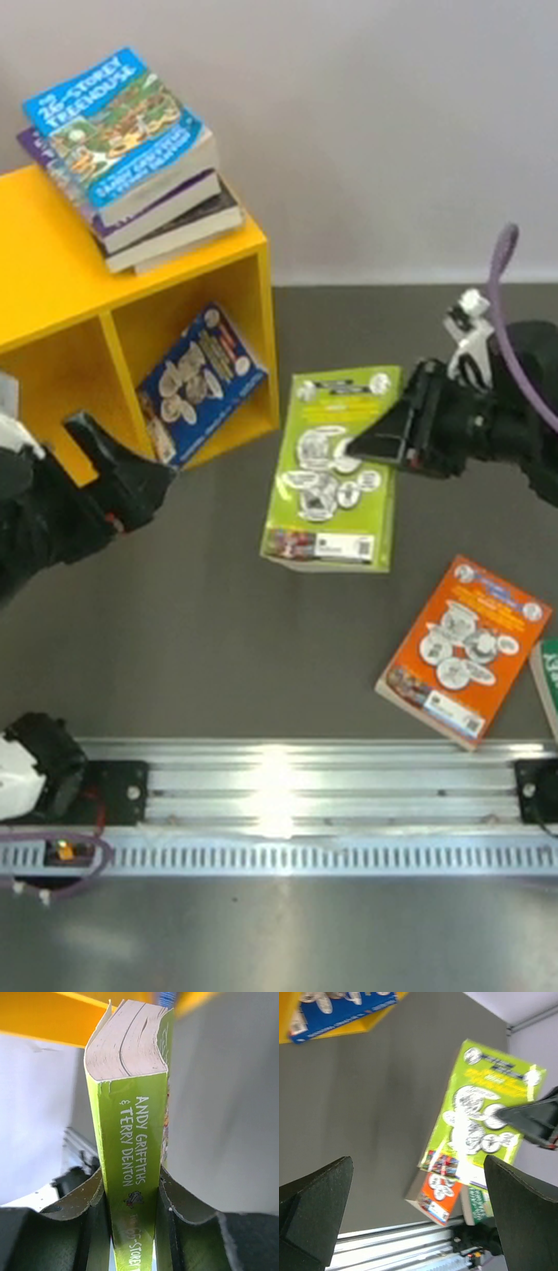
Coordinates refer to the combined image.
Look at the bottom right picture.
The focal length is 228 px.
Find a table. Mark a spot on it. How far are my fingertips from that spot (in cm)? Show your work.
Where the fingertips would meet: at (417, 1161), depth: about 14.9 cm
Table: at (343, 1096), depth: about 46.1 cm
Ahead = object depth - fingertip depth = 46.1 - 14.9 = 31.2 cm
Right of the fingertips: about -14.8 cm
Down from the fingertips: about -9.0 cm
Total distance = sqrt(ahead^2 + right^2 + down^2) = sqrt(31.2^2 + (-14.8)^2 + (-9.0)^2) = 35.7 cm
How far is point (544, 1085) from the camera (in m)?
0.84
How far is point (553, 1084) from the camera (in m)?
0.81
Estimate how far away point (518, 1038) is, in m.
0.94
